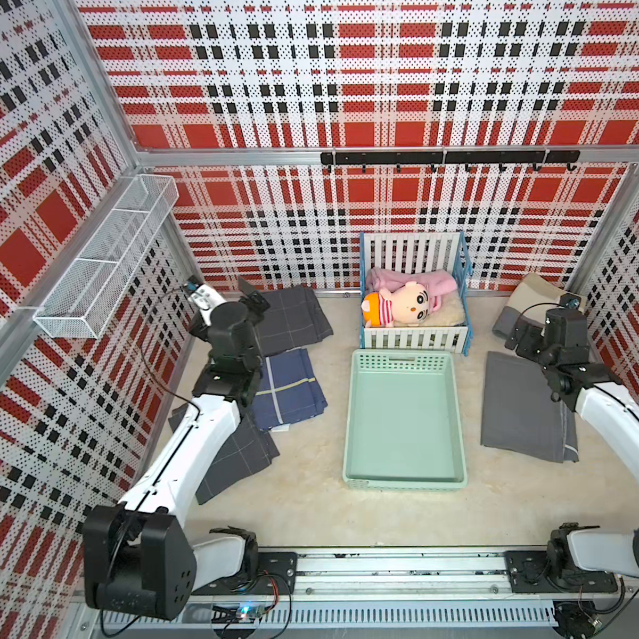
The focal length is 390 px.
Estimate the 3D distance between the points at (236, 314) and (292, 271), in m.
0.68
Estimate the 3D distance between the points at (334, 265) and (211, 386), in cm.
72.4
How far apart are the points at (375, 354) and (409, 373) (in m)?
0.11
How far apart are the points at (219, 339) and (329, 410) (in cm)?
46.9
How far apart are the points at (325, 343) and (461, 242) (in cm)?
48.3
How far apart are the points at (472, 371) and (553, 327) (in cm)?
40.9
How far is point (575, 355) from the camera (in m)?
0.65
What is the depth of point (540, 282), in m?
1.21
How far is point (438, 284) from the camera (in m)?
1.08
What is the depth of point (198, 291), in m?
0.67
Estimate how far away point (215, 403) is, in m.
0.55
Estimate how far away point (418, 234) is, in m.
1.12
